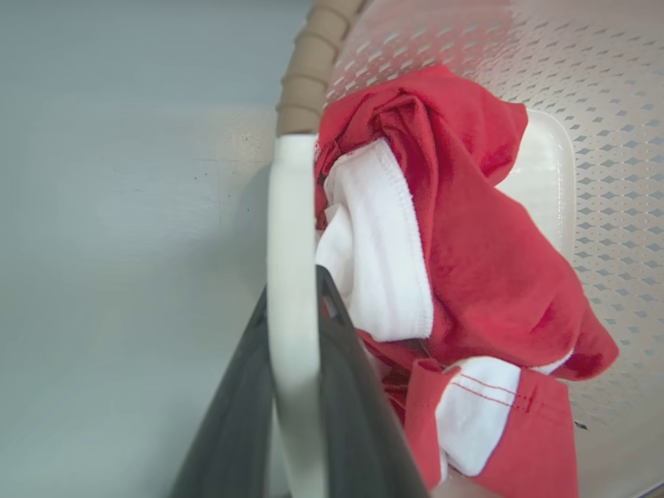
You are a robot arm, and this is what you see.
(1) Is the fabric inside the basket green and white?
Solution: No, the fabric is red and white.
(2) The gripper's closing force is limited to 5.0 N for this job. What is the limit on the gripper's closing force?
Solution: The closing force is limited to 5.0 N.
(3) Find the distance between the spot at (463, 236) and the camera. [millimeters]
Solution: It's 141mm away.
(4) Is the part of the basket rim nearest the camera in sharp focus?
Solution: No, the near part of the rim looks soft and blurry.
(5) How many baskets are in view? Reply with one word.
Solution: One
